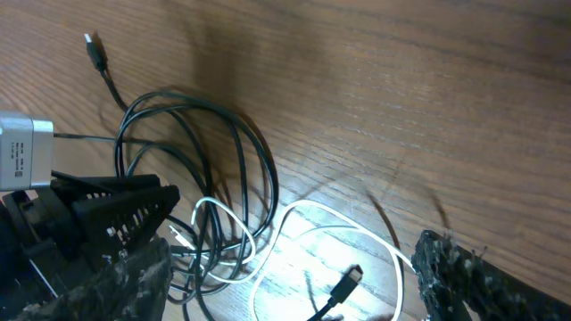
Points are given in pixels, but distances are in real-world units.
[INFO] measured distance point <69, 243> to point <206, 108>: 15cm
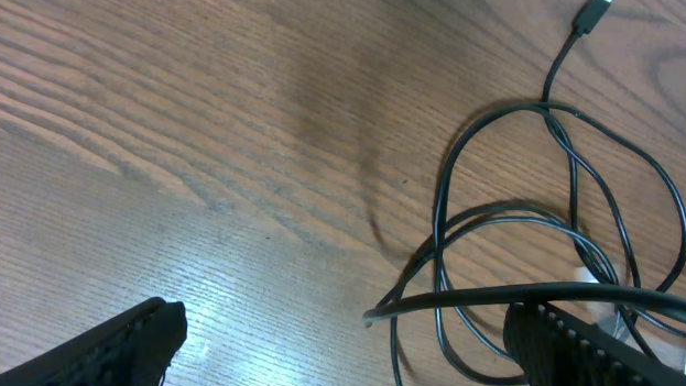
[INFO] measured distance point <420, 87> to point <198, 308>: 23cm
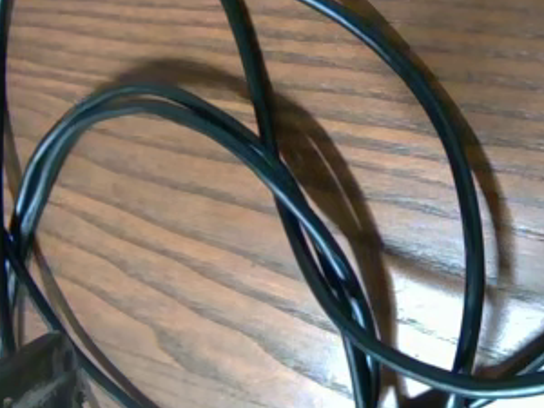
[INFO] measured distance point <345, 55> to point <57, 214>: 13cm
